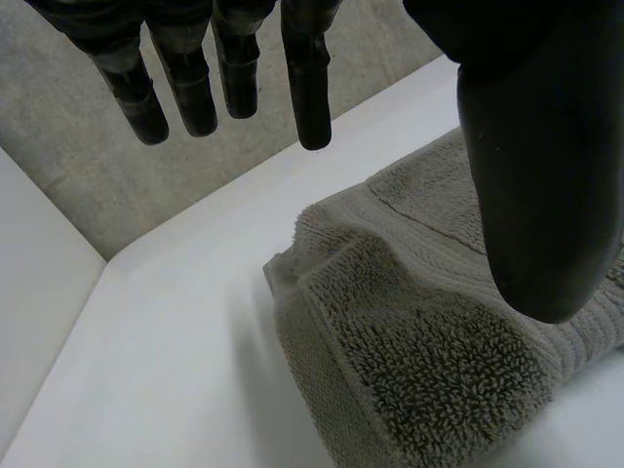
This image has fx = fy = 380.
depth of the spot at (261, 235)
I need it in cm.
Depth: 38.0 centimeters.

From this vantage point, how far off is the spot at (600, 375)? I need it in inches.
Looks like 5.0 inches.

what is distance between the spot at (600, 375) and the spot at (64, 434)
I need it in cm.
I get 31.3 centimeters.

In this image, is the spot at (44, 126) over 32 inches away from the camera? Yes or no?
no

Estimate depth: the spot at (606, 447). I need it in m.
0.111 meters or so.

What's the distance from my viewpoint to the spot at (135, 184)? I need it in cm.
Depth: 60.0 centimeters.

